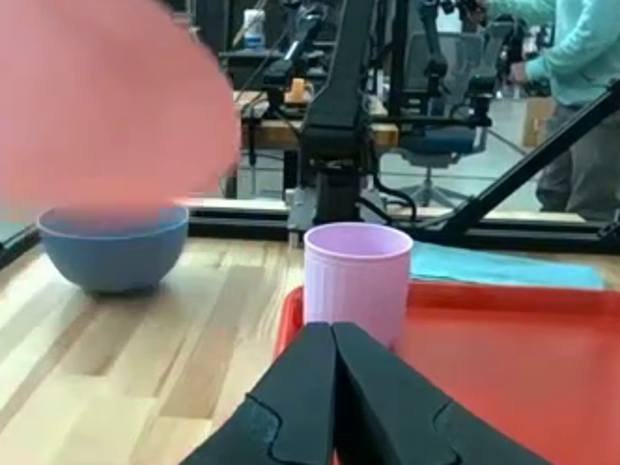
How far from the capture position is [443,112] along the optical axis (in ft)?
8.632

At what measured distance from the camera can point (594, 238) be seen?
77.8 cm

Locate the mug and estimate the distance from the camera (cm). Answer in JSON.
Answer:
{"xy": [357, 273], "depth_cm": 47.2}

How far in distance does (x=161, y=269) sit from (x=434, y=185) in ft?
11.115

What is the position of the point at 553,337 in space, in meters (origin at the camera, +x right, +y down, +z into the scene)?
(0.219, 0.094, 0.550)

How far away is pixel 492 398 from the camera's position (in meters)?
0.454

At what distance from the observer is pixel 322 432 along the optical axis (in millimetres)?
66

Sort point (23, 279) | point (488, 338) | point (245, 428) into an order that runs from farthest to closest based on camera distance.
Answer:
point (23, 279) > point (488, 338) > point (245, 428)

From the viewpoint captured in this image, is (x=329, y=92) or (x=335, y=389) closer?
(x=335, y=389)

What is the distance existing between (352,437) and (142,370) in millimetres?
420

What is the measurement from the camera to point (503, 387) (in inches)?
18.44

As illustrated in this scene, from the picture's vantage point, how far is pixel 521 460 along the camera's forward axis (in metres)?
0.061

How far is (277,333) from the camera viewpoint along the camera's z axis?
1.777 ft

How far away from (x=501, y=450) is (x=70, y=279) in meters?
0.574

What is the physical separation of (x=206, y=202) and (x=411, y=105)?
6.488 ft

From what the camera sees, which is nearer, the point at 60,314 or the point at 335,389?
the point at 335,389

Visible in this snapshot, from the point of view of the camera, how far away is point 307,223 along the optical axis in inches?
30.63

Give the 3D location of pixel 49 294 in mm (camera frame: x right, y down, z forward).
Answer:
(-262, 62, 595)
